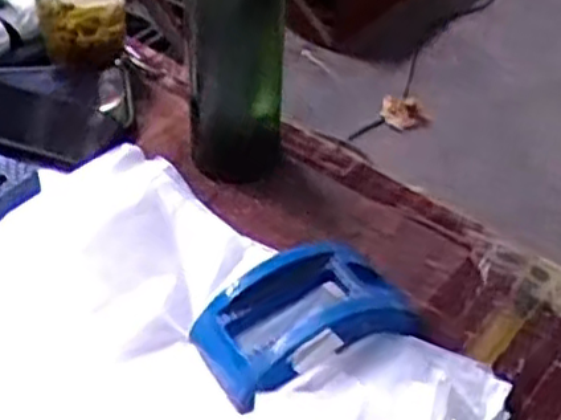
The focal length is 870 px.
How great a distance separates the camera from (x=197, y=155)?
0.675m

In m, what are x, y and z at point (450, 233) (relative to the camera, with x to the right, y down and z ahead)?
(0.121, 0.017, 0.634)

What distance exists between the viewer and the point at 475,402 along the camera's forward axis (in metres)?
0.509

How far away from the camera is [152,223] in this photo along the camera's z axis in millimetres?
576

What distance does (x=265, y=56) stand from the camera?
0.638m

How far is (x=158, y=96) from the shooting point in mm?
752

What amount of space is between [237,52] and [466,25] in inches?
55.80

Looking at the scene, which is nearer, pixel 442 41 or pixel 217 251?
pixel 217 251

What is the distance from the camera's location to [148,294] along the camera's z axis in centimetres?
54.1

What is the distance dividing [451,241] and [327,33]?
68.51 inches

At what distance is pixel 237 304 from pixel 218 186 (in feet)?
0.579

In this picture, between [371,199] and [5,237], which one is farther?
[371,199]

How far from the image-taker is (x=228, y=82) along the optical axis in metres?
0.630

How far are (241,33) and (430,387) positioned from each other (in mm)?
272

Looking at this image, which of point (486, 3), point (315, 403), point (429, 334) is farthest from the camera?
point (486, 3)

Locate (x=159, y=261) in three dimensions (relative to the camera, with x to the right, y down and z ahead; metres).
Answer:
(-0.078, 0.033, 0.558)

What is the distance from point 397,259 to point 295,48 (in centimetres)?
183.0

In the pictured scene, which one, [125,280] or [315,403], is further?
[125,280]

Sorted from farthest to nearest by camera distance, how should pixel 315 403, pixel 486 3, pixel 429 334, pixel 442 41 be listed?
pixel 442 41 > pixel 486 3 > pixel 429 334 > pixel 315 403

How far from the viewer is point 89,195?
1.886 feet

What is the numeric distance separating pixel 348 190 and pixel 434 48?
149.2 centimetres

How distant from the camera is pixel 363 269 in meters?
0.543

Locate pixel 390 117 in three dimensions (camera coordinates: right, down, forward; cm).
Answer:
(24.9, -20.9, 197.8)
